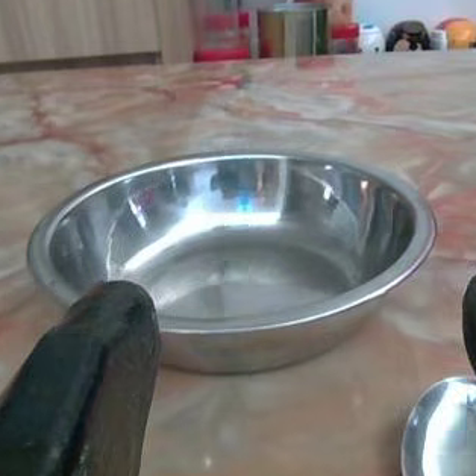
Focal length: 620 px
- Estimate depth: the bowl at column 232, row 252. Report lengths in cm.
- 31.3 cm.
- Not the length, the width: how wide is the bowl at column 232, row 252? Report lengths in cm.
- 15.6 cm.
